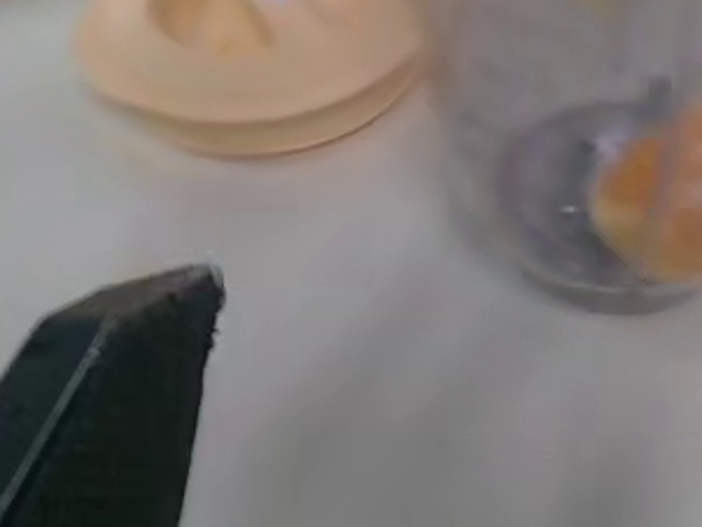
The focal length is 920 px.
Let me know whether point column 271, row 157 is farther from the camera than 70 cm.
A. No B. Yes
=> A. No
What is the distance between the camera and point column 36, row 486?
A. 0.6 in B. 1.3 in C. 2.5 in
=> C. 2.5 in
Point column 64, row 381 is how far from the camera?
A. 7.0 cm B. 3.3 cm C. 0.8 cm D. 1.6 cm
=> A. 7.0 cm
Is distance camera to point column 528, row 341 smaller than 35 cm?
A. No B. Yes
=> B. Yes
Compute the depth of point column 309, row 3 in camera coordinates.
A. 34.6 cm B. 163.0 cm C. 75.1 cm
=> A. 34.6 cm
